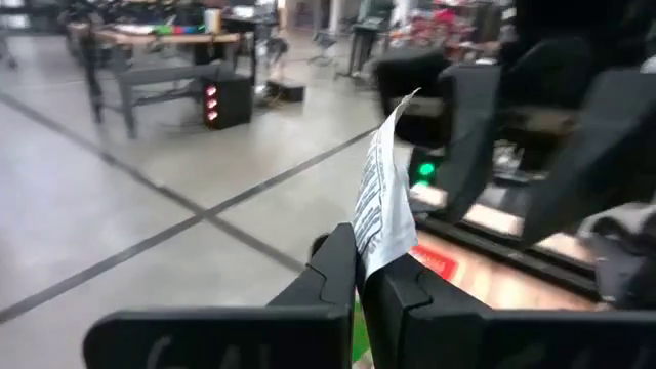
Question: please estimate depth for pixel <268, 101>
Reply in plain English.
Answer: It's about 425 centimetres away.

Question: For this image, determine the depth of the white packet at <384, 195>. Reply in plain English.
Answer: 9 centimetres or so.

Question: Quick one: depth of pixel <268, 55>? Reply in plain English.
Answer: Approximately 526 centimetres.

